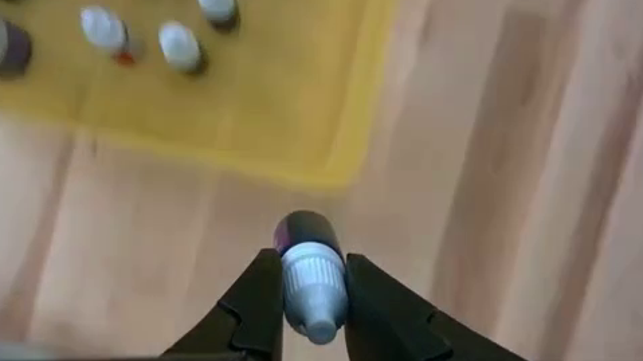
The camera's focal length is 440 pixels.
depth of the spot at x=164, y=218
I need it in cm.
The camera is 24.7cm from the spot at x=164, y=218.

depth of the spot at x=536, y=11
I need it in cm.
The camera is 26.0cm from the spot at x=536, y=11.

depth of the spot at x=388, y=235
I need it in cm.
The camera is 25.3cm from the spot at x=388, y=235.

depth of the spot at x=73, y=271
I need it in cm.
The camera is 24.3cm from the spot at x=73, y=271.

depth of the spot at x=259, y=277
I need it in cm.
The camera is 8.9cm from the spot at x=259, y=277.

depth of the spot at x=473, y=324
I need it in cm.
The camera is 25.4cm from the spot at x=473, y=324.

